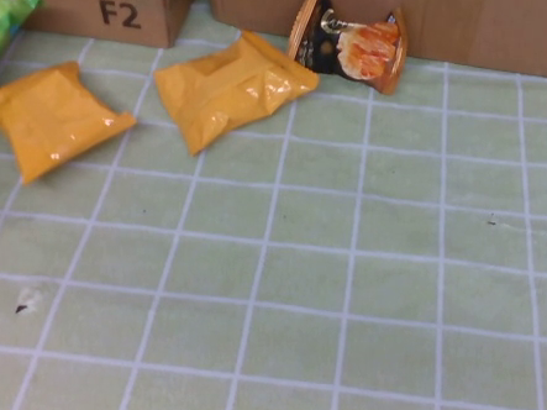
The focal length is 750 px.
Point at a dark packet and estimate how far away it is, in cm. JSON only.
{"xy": [367, 53], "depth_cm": 47.8}
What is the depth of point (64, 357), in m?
0.359
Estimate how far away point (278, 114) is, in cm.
47.0
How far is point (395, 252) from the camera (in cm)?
40.7
